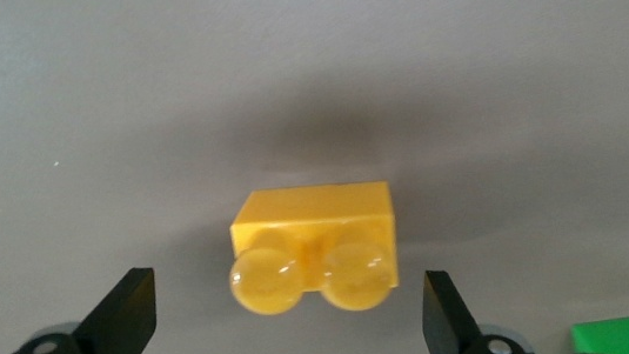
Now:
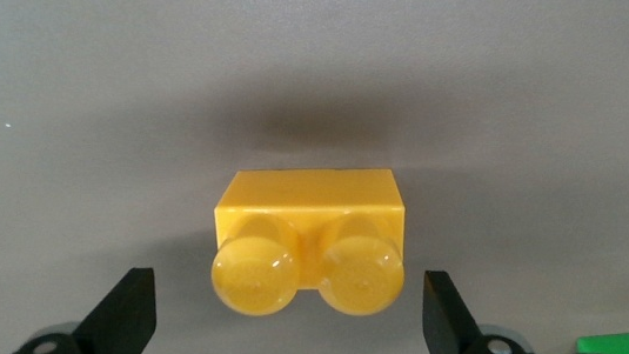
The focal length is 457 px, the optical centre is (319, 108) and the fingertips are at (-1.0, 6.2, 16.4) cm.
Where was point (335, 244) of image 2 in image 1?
[334, 251]
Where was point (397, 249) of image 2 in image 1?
[388, 253]
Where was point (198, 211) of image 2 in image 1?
[219, 225]
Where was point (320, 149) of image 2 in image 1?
[323, 167]
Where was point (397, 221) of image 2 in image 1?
[389, 228]
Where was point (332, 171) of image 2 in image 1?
[333, 186]
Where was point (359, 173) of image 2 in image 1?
[356, 187]
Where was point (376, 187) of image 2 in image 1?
[371, 198]
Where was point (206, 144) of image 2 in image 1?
[220, 166]
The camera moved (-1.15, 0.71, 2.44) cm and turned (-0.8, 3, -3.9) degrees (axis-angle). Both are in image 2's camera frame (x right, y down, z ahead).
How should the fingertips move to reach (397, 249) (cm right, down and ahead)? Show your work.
Same point in image 1: (388, 253)
Lens distortion: small
Without the rotation = (388, 253) rotated by (0.8, -3, 3.9) degrees = (354, 249)
Parallax in x = 354 - 397 = -43 px
Pixels from centre = 354 - 319 = 35 px
Depth = (focal length * move right - pixels from centre * move ahead) / parallax = (457 * (-1.15) - 35 * 2.44) / (-43) = (-525.55 - 85.4) / (-43) = -610.95 / (-43) = 14.2 cm
Right of the camera = (x - centre x) * depth / focal length = (397 - 319) * 14.2 / 457 = 2.4 cm
Down from the camera = (y - centre y) * depth / focal length = (249 - 108) * 14.2 / 457 = 4.4 cm
From the fingertips = (right, down, depth) - fingertips = (2.4, 4.4, 14.2) - (-1.0, 6.2, 16.4) = (3.4, -1.8, -2.2) cm
Would closing now pinch that exact spot? no
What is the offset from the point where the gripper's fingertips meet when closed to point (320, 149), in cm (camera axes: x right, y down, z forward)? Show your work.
Same point in image 1: (323, 167)
Lens distortion: small
Without the rotation = (323, 167) rotated by (0.8, -3, 3.9) degrees = (295, 160)
Parallax in x = 295 - 320 = -25 px
Pixels from centre = 295 - 319 = -24 px
Depth = (focal length * move right - pixels from centre * move ahead) / parallax = (457 * (-1.15) - (-24) * 2.44) / (-25) = (-525.55 - (-58.56)) / (-25) = -466.99 / (-25) = 18.7 cm
Right of the camera = (x - centre x) * depth / focal length = (320 - 319) * 18.7 / 457 = 0.0 cm
Down from the camera = (y - centre y) * depth / focal length = (149 - 108) * 18.7 / 457 = 1.7 cm
From the fingertips = (right, down, depth) - fingertips = (0.0, 1.7, 18.7) - (-1.0, 6.2, 16.4) = (1.0, -4.5, 2.3) cm
Would closing now pinch that exact spot? no
